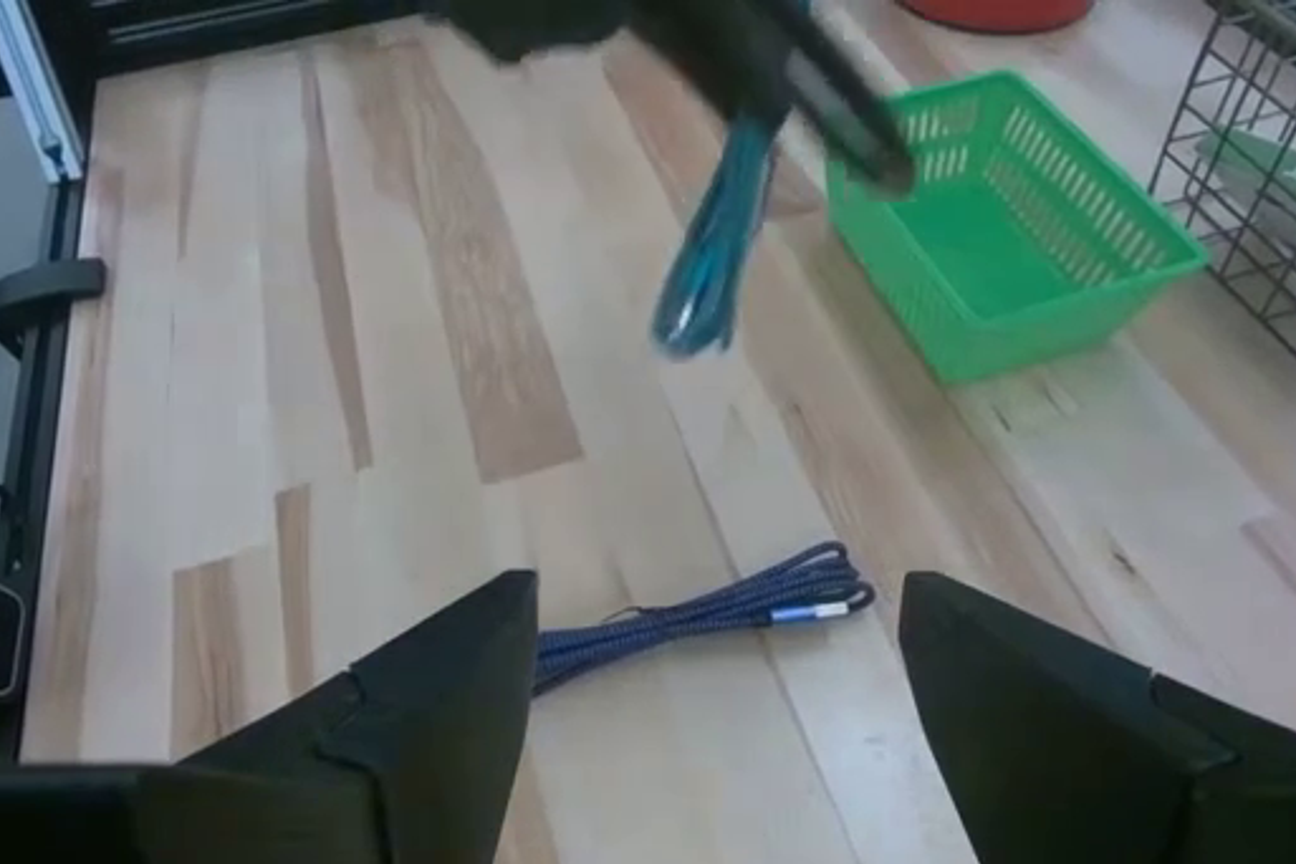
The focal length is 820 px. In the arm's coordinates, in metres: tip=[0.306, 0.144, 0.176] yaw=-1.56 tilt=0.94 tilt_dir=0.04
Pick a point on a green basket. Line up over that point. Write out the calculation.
Green basket: pixel (1009, 216)
Spot straight below the gripper: (695, 835)
Offset right in the picture ≈ 0.174 m
Offset up in the picture ≈ 0.299 m
Picture right, in the arm's axes = (cos(yaw), sin(yaw)) = (cos(-1.56), sin(-1.56)) = (0.011, -1.000)
Picture up, in the arm's axes = (-sin(yaw), cos(yaw)) = (1.000, 0.011)
Move = offset right · picture right + offset up · picture up = 0.174 · (0.011, -1.000) + 0.299 · (1.000, 0.011) = (0.301, -0.171) m
Target = tip + move = (0.306, 0.144) + (0.301, -0.171) = (0.607, -0.027) m
Length of the move = √(0.301² + (-0.171)²) = 0.346 m
Lined up before moving (within 0.02 m)? 0.346 ≥ 0.02, so no
